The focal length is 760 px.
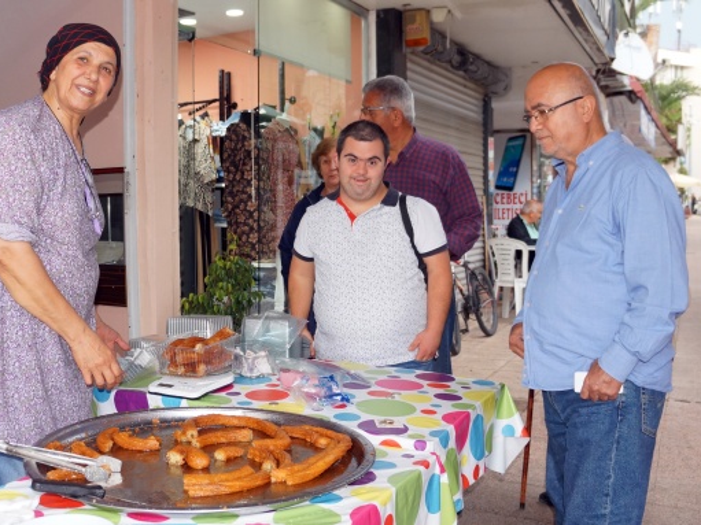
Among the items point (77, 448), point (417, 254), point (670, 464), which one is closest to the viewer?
point (77, 448)

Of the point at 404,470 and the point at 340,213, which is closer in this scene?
the point at 404,470

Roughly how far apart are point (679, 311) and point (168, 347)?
66.0 inches

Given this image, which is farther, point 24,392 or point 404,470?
point 24,392

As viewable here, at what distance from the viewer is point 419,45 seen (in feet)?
24.4

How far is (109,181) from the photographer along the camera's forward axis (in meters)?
4.35

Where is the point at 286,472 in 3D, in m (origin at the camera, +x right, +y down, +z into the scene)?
(-0.13, 0.43, 1.59)

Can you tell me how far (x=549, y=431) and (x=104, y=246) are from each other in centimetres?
282

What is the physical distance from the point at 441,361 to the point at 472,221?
95 cm

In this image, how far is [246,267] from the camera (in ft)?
18.6

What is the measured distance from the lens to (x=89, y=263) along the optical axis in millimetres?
2336

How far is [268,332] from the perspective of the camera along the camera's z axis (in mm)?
2948

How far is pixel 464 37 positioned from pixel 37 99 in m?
7.24

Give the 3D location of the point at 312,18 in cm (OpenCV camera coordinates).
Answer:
(-32, -207, 648)

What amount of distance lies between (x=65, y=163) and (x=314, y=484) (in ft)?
4.09

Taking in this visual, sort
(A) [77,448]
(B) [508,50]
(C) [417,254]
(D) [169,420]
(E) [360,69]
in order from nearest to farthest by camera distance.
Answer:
(A) [77,448] < (D) [169,420] < (C) [417,254] < (E) [360,69] < (B) [508,50]

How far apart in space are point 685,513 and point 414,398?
2.39m

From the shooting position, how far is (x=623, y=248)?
2.31m

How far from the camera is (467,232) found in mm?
4224

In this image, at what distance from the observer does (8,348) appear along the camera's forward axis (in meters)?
2.13

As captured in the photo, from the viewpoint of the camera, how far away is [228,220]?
5.81 metres

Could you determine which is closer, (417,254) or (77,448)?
(77,448)

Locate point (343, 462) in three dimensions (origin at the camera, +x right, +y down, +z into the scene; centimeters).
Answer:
(-2, 46, 174)
